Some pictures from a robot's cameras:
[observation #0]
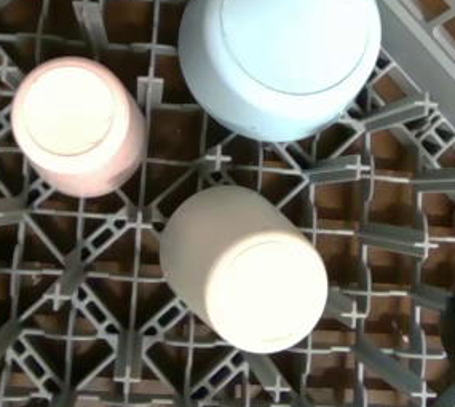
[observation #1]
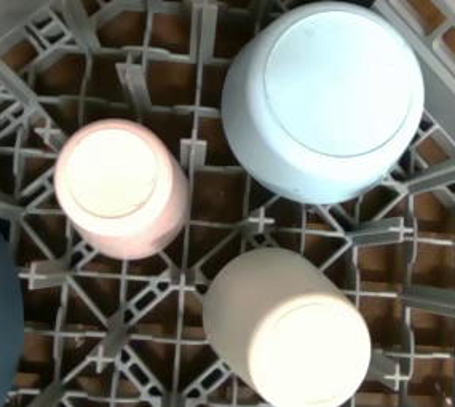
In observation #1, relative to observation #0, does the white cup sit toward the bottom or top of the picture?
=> bottom
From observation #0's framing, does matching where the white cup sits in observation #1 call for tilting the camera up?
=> yes
